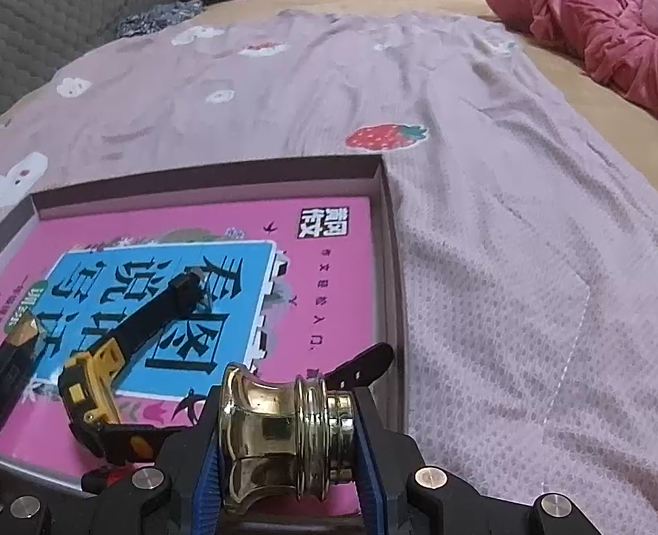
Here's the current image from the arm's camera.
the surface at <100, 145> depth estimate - 42.8cm
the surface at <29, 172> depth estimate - 40.3cm
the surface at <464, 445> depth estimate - 15.0cm
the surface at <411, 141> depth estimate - 35.7cm
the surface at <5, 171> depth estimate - 40.7cm
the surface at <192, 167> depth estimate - 28.6cm
